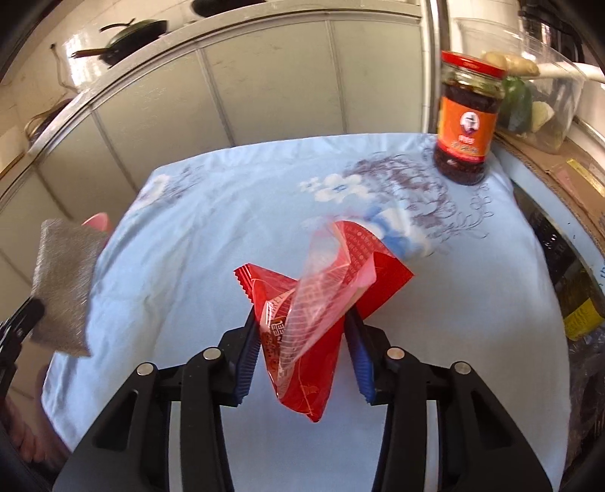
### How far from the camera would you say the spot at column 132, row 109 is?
Roughly 470mm from the viewpoint.

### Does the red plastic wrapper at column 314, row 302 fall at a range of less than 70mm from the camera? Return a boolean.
false

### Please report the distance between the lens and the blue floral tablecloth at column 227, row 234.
The camera is 211mm from the blue floral tablecloth at column 227, row 234.

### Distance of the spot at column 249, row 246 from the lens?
Close to 197mm.

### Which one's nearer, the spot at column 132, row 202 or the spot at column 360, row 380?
the spot at column 360, row 380

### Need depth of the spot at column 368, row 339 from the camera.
It's 85mm away.

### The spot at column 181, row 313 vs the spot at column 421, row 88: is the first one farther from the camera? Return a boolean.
false

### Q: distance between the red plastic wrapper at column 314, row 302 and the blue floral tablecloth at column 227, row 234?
142mm

